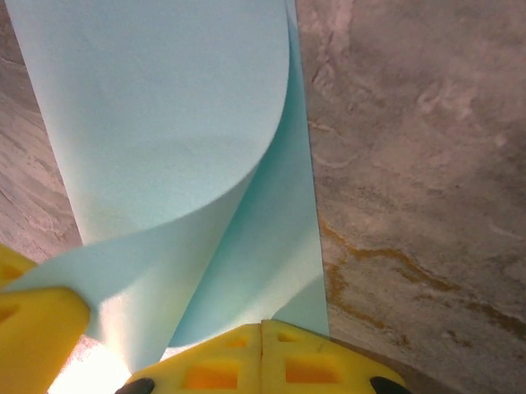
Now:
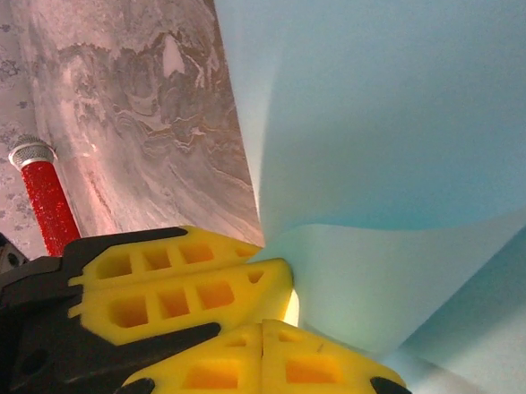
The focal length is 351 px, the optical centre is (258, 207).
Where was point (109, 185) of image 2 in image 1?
out of view
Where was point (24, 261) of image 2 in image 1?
out of view
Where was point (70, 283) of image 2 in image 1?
out of view
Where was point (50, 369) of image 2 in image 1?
out of view
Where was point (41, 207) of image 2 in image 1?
out of view
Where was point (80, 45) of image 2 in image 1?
out of view
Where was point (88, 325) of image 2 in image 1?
out of view
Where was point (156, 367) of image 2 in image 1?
on the gripper
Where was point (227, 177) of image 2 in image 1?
[16, 67]
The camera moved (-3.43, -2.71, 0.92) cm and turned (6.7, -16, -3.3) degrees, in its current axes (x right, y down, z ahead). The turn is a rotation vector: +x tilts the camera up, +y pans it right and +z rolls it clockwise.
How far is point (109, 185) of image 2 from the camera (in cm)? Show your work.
Match in image 1: out of view, so can't triangulate
Depth by eye ≈ 29.0 cm
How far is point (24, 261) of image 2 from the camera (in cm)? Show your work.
Match in image 1: out of view, so can't triangulate
Depth by eye ≈ 13.6 cm
